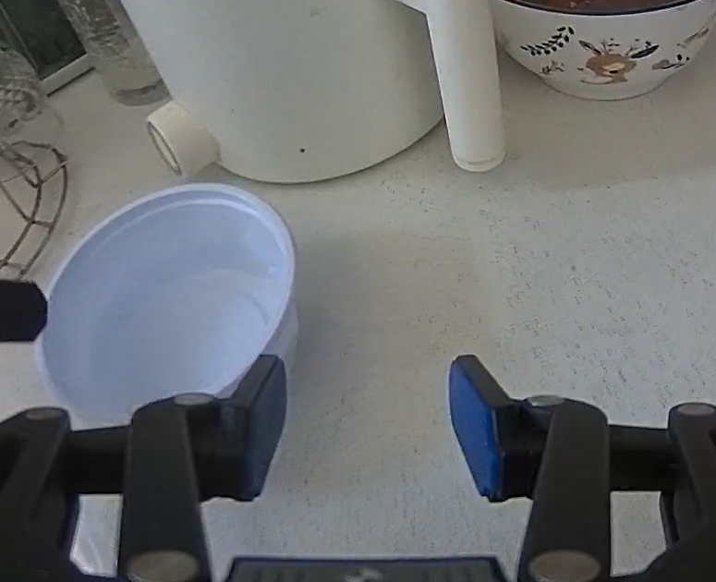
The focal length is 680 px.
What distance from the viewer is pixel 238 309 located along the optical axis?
30.2 centimetres

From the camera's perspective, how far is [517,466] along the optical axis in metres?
0.098

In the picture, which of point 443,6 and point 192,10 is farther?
point 192,10

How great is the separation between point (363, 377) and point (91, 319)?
0.403ft

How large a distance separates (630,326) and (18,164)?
376 mm

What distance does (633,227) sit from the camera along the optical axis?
277mm

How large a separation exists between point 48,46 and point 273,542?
38.4 centimetres

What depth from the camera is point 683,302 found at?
0.823 feet

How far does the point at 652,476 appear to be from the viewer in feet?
0.292

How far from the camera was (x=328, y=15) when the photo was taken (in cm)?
25.7

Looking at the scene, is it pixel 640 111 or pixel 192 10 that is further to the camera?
pixel 640 111

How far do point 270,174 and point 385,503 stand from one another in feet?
0.568

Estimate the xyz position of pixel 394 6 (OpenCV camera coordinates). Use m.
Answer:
(0.015, -0.118, 0.267)

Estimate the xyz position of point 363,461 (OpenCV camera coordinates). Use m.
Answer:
(0.002, 0.064, 0.249)

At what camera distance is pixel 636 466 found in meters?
0.090

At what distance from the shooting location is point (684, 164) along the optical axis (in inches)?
11.37

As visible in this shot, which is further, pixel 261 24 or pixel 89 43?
pixel 89 43

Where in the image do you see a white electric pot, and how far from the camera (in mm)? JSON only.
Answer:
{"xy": [282, 6], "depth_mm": 249}

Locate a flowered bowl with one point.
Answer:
(614, 6)
